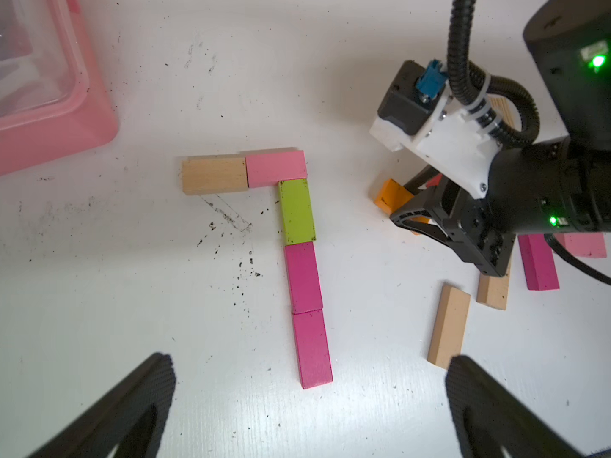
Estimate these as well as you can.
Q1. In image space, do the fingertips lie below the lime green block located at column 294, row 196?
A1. yes

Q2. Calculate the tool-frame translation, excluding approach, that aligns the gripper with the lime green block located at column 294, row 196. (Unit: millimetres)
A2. 17 to the left / 28 down

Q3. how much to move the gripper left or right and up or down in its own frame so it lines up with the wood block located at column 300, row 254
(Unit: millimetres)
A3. 11 to the left / 72 down

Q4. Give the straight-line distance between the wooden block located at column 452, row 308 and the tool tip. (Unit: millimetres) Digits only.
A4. 245

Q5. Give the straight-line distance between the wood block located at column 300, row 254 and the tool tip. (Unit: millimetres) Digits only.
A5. 178

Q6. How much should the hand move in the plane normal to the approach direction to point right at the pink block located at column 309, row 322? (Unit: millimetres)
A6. 3 to the left / 117 down

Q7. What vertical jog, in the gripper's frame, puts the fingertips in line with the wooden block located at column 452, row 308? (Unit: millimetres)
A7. 128 down

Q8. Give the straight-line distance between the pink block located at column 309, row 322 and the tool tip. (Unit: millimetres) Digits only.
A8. 172

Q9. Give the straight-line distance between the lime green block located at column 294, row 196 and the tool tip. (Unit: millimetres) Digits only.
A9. 196

